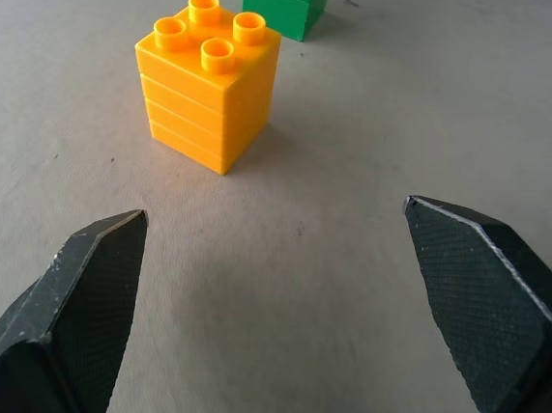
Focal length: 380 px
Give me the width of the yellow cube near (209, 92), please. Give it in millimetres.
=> 50 mm, roughly.
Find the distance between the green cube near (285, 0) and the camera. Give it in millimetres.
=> I'd say 167 mm.
